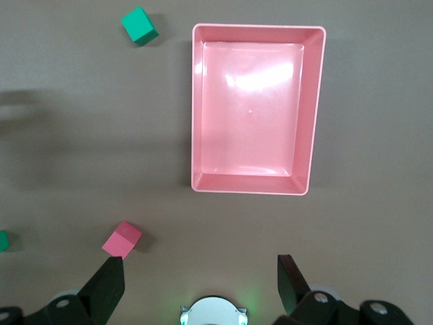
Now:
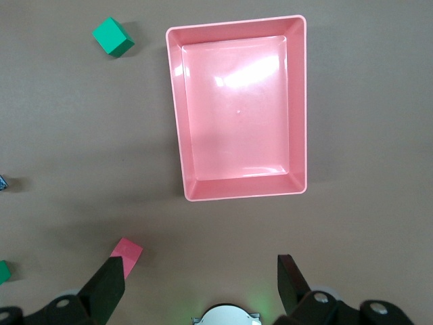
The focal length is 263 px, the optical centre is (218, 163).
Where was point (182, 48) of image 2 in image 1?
[204, 44]
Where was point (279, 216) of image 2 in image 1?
[277, 216]
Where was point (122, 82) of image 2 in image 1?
[142, 70]
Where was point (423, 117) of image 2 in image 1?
[423, 136]
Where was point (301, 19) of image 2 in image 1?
[321, 30]
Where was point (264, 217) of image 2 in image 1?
[263, 215]
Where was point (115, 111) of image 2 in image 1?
[132, 97]
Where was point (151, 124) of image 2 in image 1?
[165, 114]
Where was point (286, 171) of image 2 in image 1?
[289, 174]
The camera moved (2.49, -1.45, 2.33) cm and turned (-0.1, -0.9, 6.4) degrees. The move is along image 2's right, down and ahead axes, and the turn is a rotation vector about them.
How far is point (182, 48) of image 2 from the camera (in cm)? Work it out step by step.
Match in image 1: (204, 44)
Lens distortion: small
Without the rotation = (204, 44) rotated by (0.1, 0.9, -6.4) degrees = (195, 46)
Parallax in x = 195 − 182 = 13 px
Pixels from centre = 195 − 218 = -23 px
Depth = (focal length × move right − pixels from centre × move ahead) ÷ parallax = (263 × 2.49 − (-23) × 2.33) ÷ 13 = (654.87 − (-53.59)) ÷ 13 = 708.46 ÷ 13 = 54.5 cm
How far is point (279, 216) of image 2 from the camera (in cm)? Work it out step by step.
Match in image 1: (277, 216)
Lens distortion: small
Without the rotation = (277, 216) rotated by (0.1, 0.9, -6.4) degrees = (287, 209)
Parallax in x = 287 − 279 = 8 px, too small to triangulate
Estimated depth ≈ 63.3 cm
